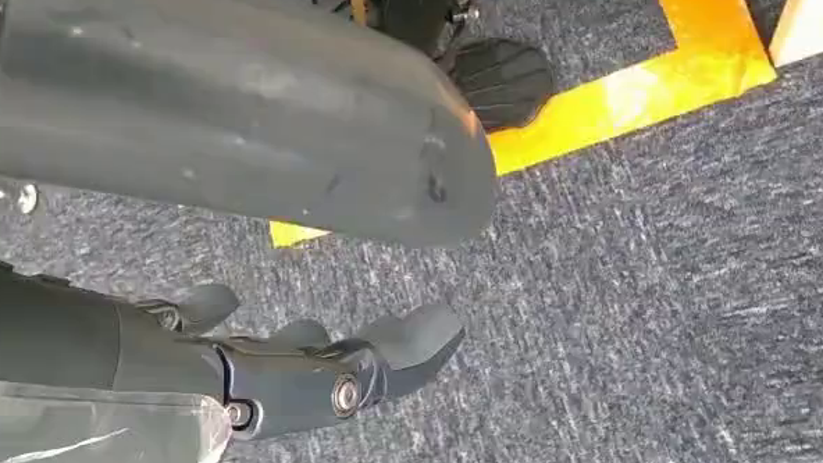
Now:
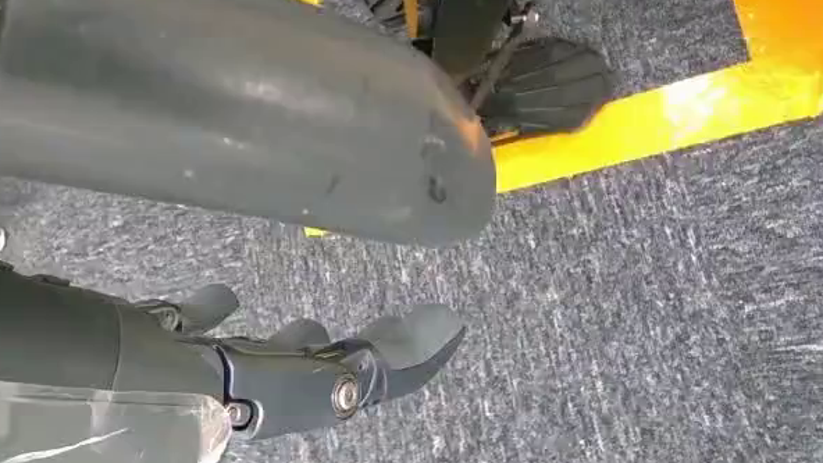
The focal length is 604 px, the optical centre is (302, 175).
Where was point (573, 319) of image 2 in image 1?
[537, 304]
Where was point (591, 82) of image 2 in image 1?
[536, 78]
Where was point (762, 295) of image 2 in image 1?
[707, 265]
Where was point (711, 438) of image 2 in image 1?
[673, 406]
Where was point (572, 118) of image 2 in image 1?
[520, 114]
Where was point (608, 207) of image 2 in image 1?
[561, 195]
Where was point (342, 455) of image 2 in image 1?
[325, 461]
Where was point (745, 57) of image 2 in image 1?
[673, 46]
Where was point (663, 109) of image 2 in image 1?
[604, 99]
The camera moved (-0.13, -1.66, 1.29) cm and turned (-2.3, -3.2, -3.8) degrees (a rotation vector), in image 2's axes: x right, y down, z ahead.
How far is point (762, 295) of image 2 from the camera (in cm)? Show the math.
In image 1: (707, 265)
Lens distortion: small
Without the rotation = (707, 265) rotated by (2.3, 3.2, 3.8) degrees = (749, 272)
Shift in y = 272 - 295 = -23 px
Pixels from centre = 272 - 175 = 97 px
Depth = (focal length * move down - pixels from centre * move ahead) / shift = (604 * (-1.66) - 97 * 1.29) / (-23) = (-1002.64 - 125.13) / (-23) = -1127.77 / (-23) = 49.0 cm
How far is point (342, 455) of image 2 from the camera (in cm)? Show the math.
In image 1: (325, 461)
Lens distortion: small
Without the rotation = (325, 461) rotated by (2.3, 3.2, 3.8) degrees = (340, 435)
Shift in y = 435 - 455 = -20 px
Pixels from centre = 435 - 175 = 260 px
Depth = (focal length * move down - pixels from centre * move ahead) / shift = (604 * (-1.66) - 260 * 1.29) / (-20) = (-1002.64 - 335.4) / (-20) = -1338.04 / (-20) = 66.9 cm
